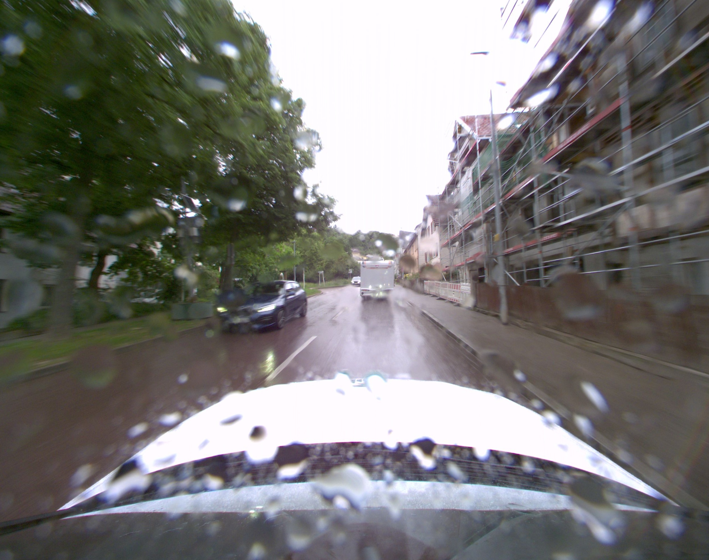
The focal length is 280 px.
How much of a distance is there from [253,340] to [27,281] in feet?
44.8

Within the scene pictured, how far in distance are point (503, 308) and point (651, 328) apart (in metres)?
3.99

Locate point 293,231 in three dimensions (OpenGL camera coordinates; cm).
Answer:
(-335, 263, -1514)

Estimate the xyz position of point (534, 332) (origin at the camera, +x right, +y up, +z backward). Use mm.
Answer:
(4242, -1212, -6430)

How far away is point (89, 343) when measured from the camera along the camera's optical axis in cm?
565

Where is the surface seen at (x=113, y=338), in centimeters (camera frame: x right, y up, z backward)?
(-526, -125, -612)

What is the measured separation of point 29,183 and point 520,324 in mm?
10772

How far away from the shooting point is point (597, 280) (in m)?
9.56

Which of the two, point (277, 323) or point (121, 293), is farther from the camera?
point (121, 293)

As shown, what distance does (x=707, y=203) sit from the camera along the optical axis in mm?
5076

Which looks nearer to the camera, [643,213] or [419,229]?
[643,213]

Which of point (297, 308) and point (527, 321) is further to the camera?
point (297, 308)

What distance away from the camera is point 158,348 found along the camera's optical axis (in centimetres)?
618

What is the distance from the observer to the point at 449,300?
15.0m

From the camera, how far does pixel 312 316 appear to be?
10.8m

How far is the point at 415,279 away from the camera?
26.1 m

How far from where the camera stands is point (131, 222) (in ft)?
33.7

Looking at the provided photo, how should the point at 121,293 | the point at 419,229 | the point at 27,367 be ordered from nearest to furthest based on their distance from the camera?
the point at 27,367, the point at 121,293, the point at 419,229

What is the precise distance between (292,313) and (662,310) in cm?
846

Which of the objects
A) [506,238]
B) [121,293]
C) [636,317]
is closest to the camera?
[636,317]

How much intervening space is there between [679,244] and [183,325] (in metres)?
12.3

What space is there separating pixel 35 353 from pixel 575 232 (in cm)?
1317

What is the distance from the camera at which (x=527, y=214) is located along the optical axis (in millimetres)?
15256
